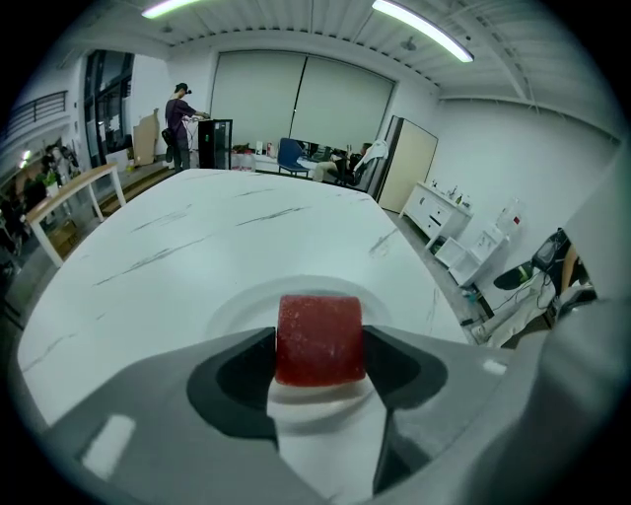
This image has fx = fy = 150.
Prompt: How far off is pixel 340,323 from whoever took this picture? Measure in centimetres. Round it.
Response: It's about 9 cm away.

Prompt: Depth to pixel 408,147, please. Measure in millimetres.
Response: 2239 mm or so.

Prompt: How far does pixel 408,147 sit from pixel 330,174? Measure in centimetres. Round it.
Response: ~165 cm

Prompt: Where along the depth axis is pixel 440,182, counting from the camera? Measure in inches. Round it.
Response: Estimated at 86 in.

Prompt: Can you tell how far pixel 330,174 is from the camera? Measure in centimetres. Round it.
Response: Its depth is about 256 cm.

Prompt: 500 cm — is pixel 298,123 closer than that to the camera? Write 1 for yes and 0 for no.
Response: 1

